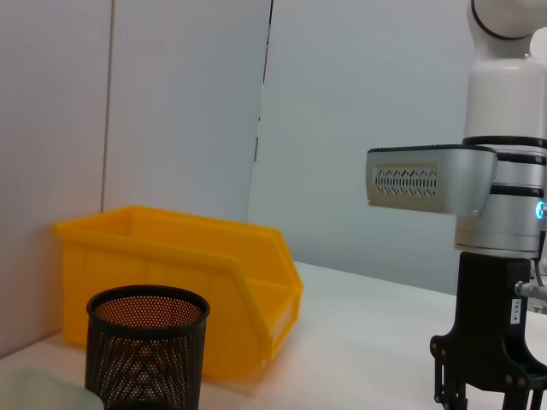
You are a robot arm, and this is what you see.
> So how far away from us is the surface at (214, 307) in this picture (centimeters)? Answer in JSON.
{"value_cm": 45.0}
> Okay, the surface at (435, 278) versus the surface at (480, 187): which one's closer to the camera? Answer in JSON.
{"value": "surface at (480, 187)"}
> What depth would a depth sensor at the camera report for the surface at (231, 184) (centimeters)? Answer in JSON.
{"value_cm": 87.1}
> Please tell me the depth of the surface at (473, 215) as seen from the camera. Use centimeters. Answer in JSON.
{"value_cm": 34.5}
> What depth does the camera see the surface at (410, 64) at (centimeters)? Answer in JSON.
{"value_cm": 87.7}
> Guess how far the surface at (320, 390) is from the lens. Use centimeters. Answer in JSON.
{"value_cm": 47.5}
